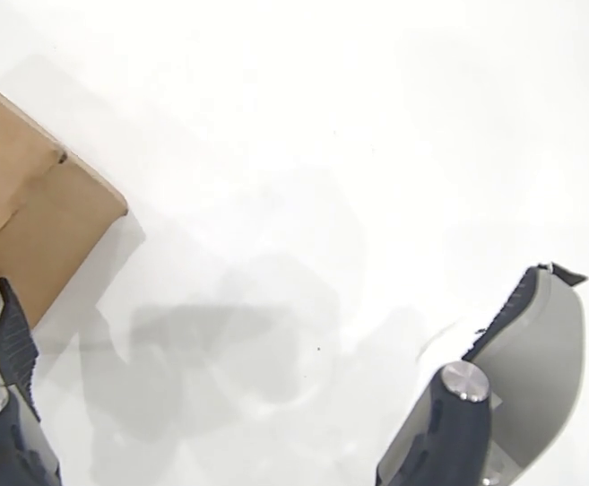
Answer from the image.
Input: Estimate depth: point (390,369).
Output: The camera is 183 millimetres from point (390,369).
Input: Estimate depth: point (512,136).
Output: The camera is 204 millimetres from point (512,136).
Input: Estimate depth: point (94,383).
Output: The camera is 165 millimetres from point (94,383).
